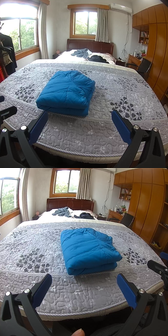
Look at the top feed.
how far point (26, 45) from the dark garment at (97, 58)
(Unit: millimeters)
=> 1885 mm.
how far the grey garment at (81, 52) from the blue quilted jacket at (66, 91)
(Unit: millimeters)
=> 2480 mm.
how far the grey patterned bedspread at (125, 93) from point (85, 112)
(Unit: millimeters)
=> 318 mm.
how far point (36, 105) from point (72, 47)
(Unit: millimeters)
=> 3049 mm.
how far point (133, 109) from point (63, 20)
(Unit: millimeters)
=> 3523 mm.
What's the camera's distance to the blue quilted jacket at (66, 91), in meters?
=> 0.31 m.
